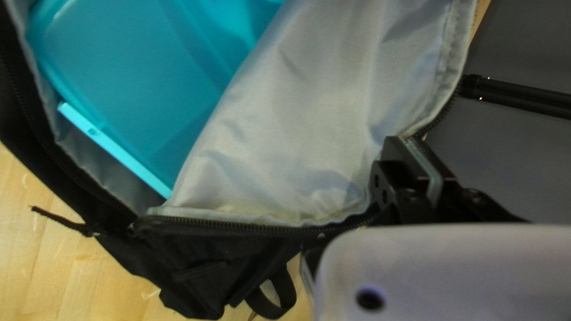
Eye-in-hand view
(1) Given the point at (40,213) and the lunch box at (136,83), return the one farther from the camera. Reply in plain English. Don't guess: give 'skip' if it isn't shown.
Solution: The point at (40,213) lies farther out.
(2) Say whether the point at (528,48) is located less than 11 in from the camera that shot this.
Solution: no
